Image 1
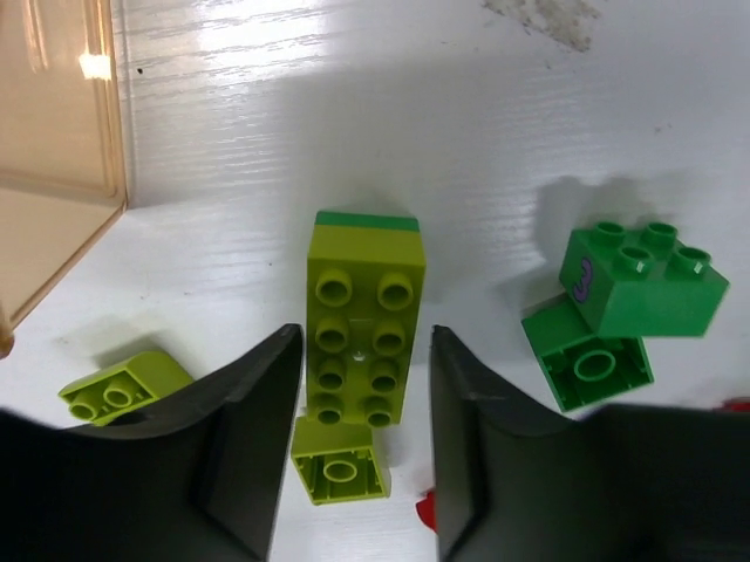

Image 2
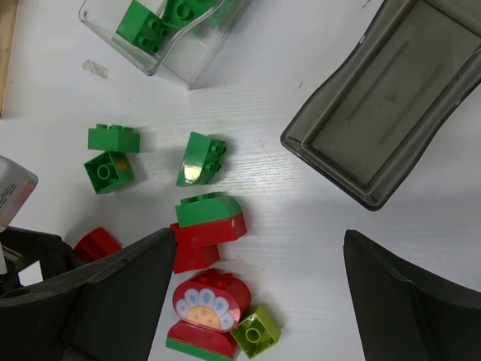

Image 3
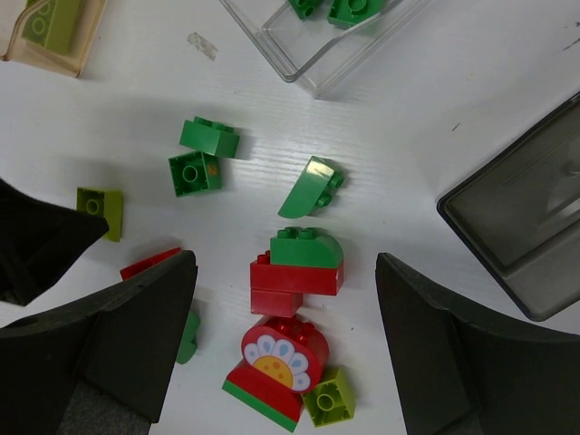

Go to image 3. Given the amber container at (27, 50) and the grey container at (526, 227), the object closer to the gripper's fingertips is the grey container.
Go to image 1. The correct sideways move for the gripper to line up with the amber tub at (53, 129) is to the left.
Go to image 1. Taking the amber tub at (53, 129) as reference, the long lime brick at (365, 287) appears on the right side in the photo.
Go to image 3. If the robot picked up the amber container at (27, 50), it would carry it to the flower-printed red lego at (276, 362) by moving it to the right in the frame.
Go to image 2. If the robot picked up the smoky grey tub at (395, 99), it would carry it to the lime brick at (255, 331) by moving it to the left in the frame.
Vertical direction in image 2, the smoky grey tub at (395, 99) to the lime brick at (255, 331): down.
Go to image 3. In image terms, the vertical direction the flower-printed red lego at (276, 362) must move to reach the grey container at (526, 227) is up.
